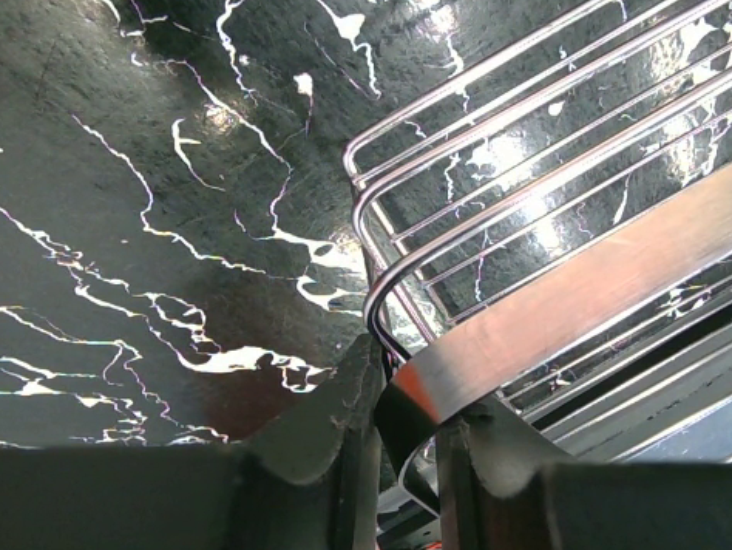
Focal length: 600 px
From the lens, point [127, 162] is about 0.177 metres away.
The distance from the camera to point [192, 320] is 0.228 metres.
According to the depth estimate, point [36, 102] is 0.159 metres from the camera.
